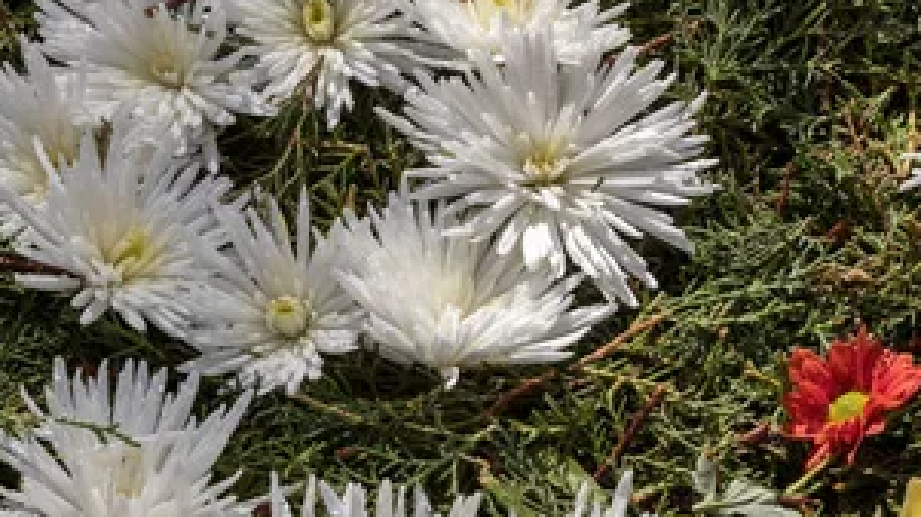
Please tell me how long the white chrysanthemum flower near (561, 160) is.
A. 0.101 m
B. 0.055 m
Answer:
A
